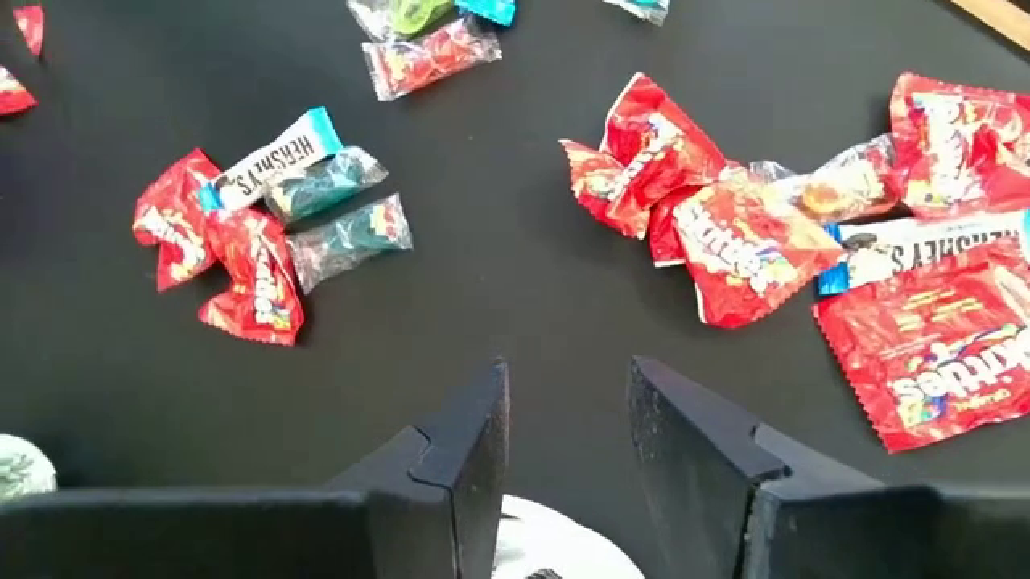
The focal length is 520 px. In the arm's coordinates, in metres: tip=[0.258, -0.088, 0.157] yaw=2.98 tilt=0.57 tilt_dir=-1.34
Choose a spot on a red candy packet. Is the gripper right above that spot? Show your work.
Red candy packet: at (927, 335)
Where the gripper would land: (621, 376)
Gap right in the image: about 0.134 m
Gap up in the image: about 0.018 m
Image right, in the arm's axes = (cos(yaw), sin(yaw)) = (cos(2.98), sin(2.98)) = (-0.987, 0.161)
Image up, in the arm's axes = (-sin(yaw), cos(yaw)) = (-0.161, -0.987)
Move = gap right * image right + gap up * image up = 0.134 * (-0.987, 0.161) + 0.018 * (-0.161, -0.987) = (-0.135, 0.004) m
Goal = tip + move = (0.258, -0.088) + (-0.135, 0.004) = (0.123, -0.084) m
Distance to move = sqrt((-0.135)^2 + 0.004^2) = 0.135 m
Lined up (within 0.02 m)? 0.135 >= 0.02, so no
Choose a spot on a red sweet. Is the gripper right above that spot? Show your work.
Red sweet: at (255, 311)
Where the gripper would land: (621, 376)
Gap right in the image: about -0.207 m
Gap up in the image: about 0.035 m
Image right, in the arm's axes = (cos(yaw), sin(yaw)) = (cos(2.98), sin(2.98)) = (-0.987, 0.161)
Image up, in the arm's axes = (-sin(yaw), cos(yaw)) = (-0.161, -0.987)
Move = gap right * image right + gap up * image up = -0.207 * (-0.987, 0.161) + 0.035 * (-0.161, -0.987) = (0.199, -0.068) m
Goal = tip + move = (0.258, -0.088) + (0.199, -0.068) = (0.457, -0.156) m
Distance to move = sqrt(0.199^2 + (-0.068)^2) = 0.210 m
Lined up (within 0.02 m)? 0.210 >= 0.02, so no
